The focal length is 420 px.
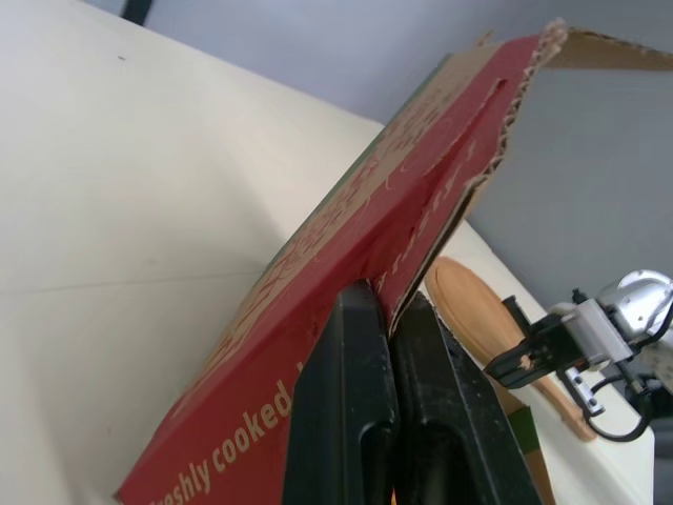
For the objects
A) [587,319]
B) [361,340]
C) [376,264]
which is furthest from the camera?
[587,319]

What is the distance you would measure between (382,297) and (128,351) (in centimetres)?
21.1

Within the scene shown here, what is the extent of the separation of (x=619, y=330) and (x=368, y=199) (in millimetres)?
341

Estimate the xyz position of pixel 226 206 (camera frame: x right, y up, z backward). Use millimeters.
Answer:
(-102, 42, -382)

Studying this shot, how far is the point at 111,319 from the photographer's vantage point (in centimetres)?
24.5

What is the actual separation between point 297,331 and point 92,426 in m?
0.154

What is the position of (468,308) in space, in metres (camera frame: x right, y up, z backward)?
(0.170, -0.074, -0.539)

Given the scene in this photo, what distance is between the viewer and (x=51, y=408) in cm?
19.3

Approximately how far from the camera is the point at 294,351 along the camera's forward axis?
0.361ft

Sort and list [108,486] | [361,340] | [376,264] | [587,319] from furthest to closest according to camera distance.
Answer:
1. [587,319]
2. [108,486]
3. [376,264]
4. [361,340]

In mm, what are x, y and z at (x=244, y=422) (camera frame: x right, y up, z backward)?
(-27, -49, -120)

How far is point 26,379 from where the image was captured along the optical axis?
196 millimetres

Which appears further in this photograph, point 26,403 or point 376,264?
point 26,403

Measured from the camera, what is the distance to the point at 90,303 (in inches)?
9.57

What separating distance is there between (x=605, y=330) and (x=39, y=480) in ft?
1.312

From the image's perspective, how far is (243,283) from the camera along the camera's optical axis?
0.330m

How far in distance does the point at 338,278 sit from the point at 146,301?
206 millimetres

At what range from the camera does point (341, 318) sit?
70 millimetres

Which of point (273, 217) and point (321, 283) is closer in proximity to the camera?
point (321, 283)

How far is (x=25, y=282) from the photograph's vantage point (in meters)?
0.226

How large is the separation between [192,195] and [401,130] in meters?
0.253

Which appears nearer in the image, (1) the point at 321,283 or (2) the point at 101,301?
(1) the point at 321,283

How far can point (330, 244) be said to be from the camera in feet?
0.418
